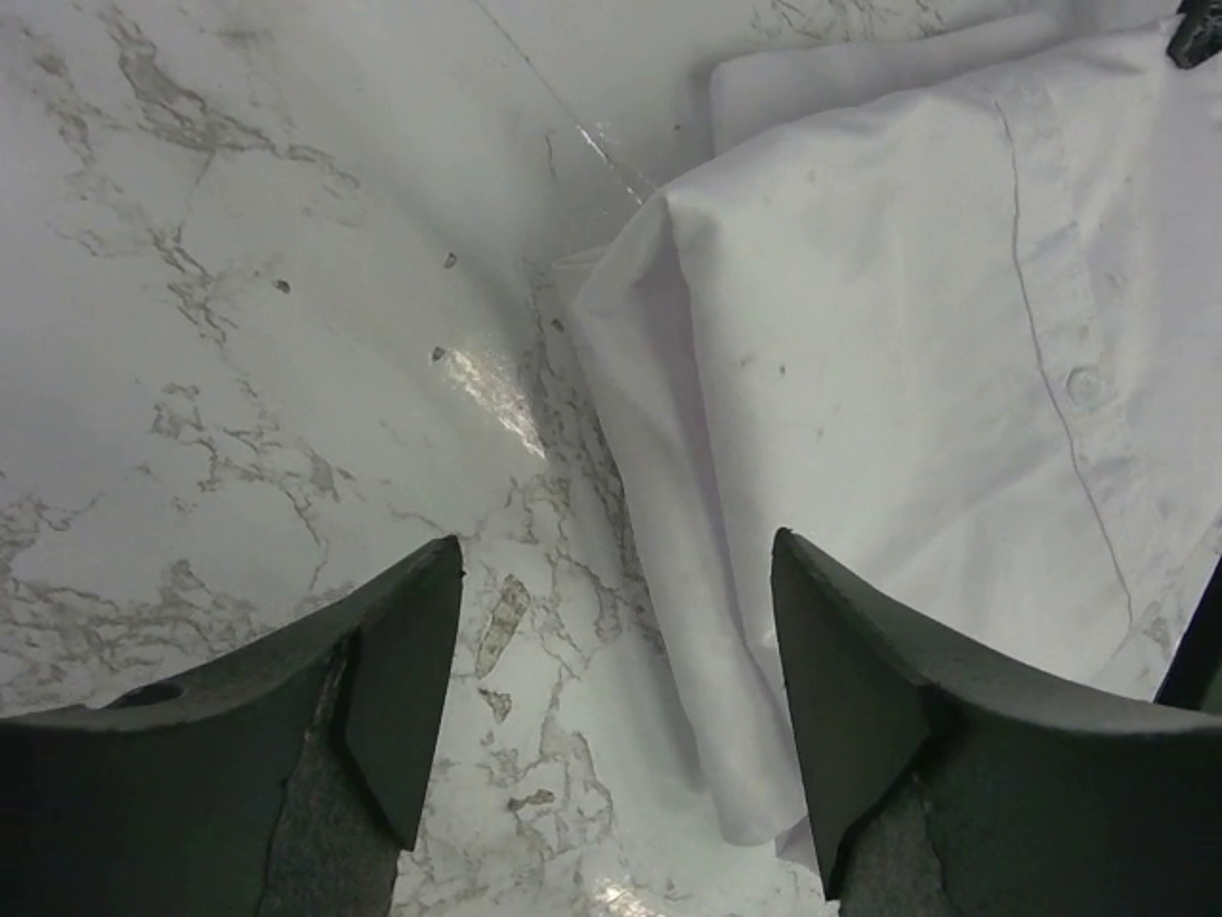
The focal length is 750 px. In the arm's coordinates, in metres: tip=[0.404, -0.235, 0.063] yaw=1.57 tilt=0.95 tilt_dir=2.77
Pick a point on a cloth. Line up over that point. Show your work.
Cloth: at (909, 314)
Where the gripper would land: (525, 528)
Offset right in the image ≈ 0.090 m
Offset up in the image ≈ 0.055 m
Image right, in the arm's axes = (cos(yaw), sin(yaw)) = (cos(1.57), sin(1.57)) = (0.001, 1.000)
Image up, in the arm's axes = (-sin(yaw), cos(yaw)) = (-1.000, 0.001)
Move = offset right × image right + offset up × image up = 0.090 × (0.001, 1.000) + 0.055 × (-1.000, 0.001) = (-0.055, 0.090) m
New position = tip + move = (0.404, -0.235) + (-0.055, 0.090) = (0.349, -0.145) m
Length of the move = √((-0.055)² + 0.090²) = 0.105 m
Lined up to begin with (within 0.02 m)? 0.105 ≥ 0.02, so no
